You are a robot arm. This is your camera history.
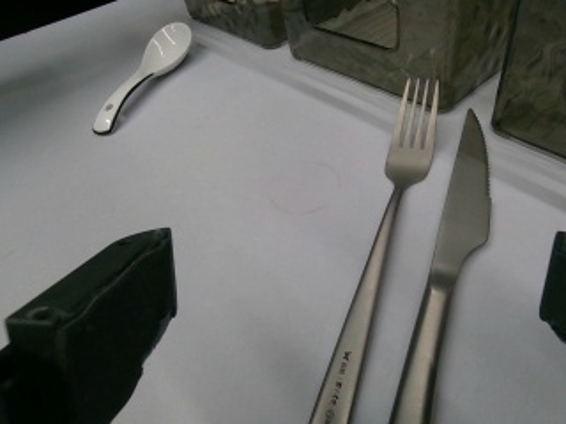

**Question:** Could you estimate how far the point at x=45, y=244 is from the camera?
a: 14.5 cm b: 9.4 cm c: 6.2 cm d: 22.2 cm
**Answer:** d

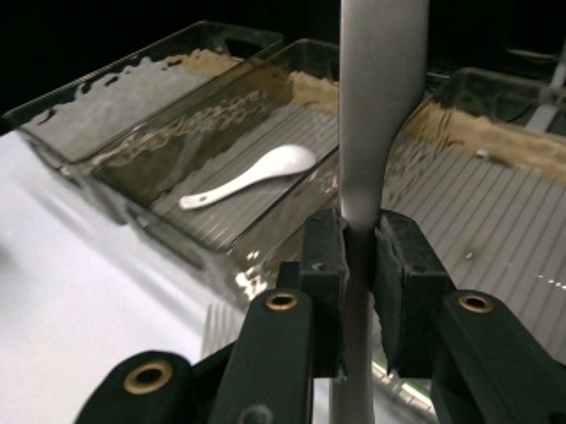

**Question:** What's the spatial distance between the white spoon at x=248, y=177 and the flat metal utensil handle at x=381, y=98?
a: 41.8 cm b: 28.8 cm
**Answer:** b

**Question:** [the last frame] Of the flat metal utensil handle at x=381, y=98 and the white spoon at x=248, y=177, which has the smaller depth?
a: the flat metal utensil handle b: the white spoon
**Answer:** a

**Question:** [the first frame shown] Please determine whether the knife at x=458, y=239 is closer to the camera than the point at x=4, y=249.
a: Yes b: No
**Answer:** a

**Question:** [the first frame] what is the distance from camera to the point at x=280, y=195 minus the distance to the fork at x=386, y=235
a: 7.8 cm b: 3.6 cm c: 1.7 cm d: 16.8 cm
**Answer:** b

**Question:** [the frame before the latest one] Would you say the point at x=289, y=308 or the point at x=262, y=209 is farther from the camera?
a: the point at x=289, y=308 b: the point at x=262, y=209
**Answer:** b

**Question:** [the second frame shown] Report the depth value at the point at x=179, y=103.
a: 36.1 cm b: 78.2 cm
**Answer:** a

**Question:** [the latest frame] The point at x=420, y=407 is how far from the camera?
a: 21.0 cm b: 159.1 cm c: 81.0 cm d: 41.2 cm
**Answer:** a

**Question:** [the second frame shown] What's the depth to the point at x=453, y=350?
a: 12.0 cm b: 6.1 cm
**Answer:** b

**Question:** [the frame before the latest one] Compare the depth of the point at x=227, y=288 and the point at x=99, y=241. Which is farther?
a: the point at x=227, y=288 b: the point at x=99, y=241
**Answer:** b

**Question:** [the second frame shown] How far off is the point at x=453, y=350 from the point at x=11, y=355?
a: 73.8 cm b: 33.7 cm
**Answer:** b

